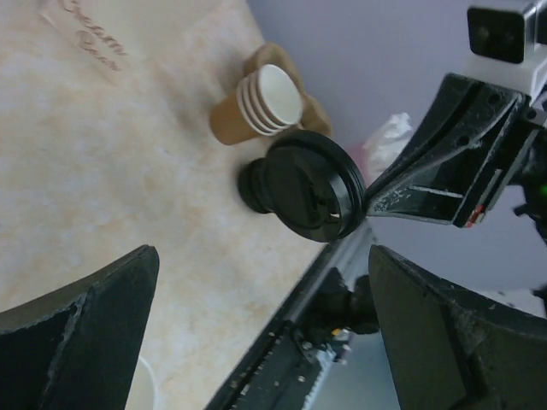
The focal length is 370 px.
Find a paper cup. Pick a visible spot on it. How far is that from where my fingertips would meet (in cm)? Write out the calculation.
Where the fingertips would meet: at (261, 253), depth ≈ 14.9 cm
Paper cup: at (277, 94), depth ≈ 51.1 cm
Forward = object depth - fingertip depth = 51.1 - 14.9 = 36.2 cm
Right of the fingertips ≈ 2.2 cm
Down from the fingertips ≈ -17.2 cm
Straight-line distance = sqrt(forward^2 + right^2 + down^2) = sqrt(36.2^2 + 2.2^2 + (-17.2)^2) = 40.1 cm
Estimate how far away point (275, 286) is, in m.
0.62
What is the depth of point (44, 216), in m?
0.38
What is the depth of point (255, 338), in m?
0.56
